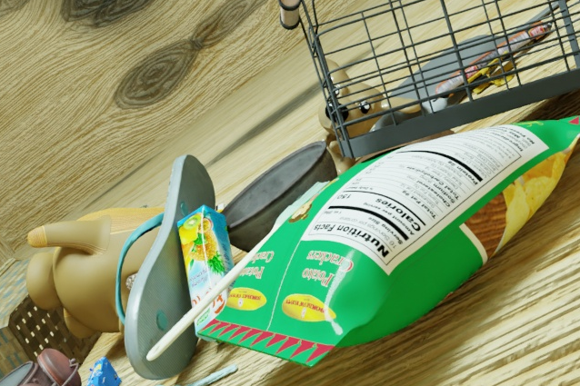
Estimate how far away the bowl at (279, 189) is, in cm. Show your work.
Opposite edges: (227, 234), (328, 150)
Physical size across the view ≈ 13.3 cm
Apparent size = √((328 − 227)² + (234 − 150)²) = 131 px
Focal length ≈ 830 px
Depth = focal length × physical size ÷ apparent size = 830 × 13.3 ÷ 131 = 84.3 cm
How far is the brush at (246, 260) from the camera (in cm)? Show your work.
Opposite edges: (321, 182), (149, 360)
Physical size across the view ≈ 21.2 cm
Apparent size = √((321 − 149)² + (360 − 182)²) = 248 px
Depth = focal length × physical size ÷ apparent size = 830 × 21.2 ÷ 248 = 71.0 cm
